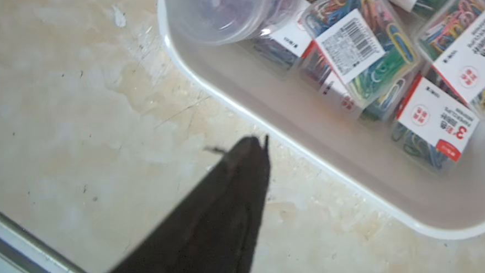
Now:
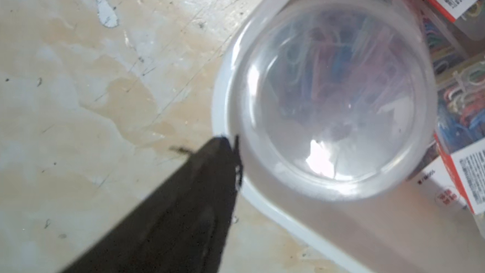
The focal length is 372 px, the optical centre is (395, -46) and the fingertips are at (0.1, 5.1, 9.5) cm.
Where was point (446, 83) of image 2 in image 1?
[315, 3]
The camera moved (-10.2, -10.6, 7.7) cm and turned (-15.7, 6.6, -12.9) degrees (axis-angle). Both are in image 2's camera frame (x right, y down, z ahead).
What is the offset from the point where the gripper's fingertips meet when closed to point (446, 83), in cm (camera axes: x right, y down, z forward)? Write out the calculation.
Match in image 1: (315, 3)
Lens distortion: small
Without the rotation = (315, 3) rotated by (15.7, -6.6, 12.9) degrees = (270, -124)
Shift in y = -124 - 83 = -207 px
Pixels from centre = -124 - (-46) = -78 px
Depth = (focal length * move down - pixels from centre * move ahead) / shift = (372 * (-10.6) - (-78) * 7.7) / (-207) = (-3943.2 - (-600.6)) / (-207) = -3342.6 / (-207) = 16.1 cm
Right of the camera ~ 2.2 cm
Down from the camera ~ 5.2 cm
Offset = (right, down, depth) - fingertips = (2.2, 5.2, 16.1) - (0.1, 5.1, 9.5) = (2.1, 0.1, 6.6) cm
Would the fingertips close on that exact spot? no
